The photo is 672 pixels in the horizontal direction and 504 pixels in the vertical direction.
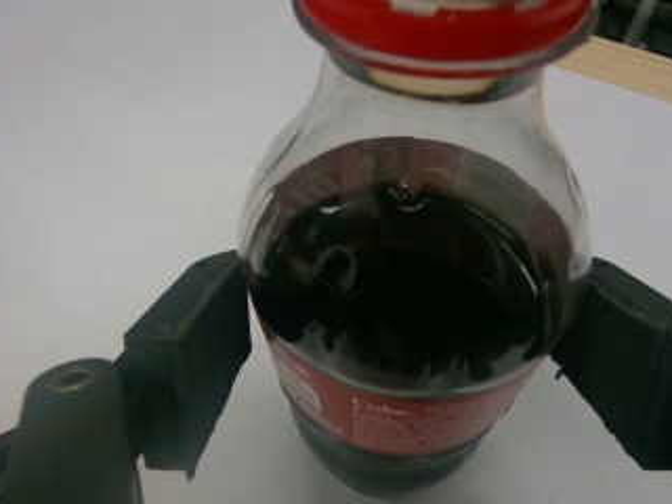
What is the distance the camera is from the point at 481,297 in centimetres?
6.7

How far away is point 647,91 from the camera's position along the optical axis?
0.297m

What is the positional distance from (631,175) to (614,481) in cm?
15.1

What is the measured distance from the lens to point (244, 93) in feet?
0.937

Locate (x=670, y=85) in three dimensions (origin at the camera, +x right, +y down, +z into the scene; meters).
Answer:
(0.229, -0.114, 0.300)

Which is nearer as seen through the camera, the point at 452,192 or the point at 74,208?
the point at 452,192

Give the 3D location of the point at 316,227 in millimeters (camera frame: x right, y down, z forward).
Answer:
(-3, -4, 70)

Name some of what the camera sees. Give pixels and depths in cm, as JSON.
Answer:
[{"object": "red cap", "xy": [442, 32], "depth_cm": 4.7}]

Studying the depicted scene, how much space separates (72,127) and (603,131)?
0.304 m

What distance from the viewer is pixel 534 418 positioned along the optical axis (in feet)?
0.511

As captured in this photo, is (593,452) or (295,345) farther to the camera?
(593,452)

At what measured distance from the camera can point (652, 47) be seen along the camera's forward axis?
135.4cm

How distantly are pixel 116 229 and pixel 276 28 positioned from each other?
0.200 m

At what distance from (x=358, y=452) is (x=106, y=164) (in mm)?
222

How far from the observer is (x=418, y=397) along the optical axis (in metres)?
0.071

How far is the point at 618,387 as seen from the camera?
0.076 metres

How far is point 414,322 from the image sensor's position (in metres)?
0.067

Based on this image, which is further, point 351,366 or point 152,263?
point 152,263
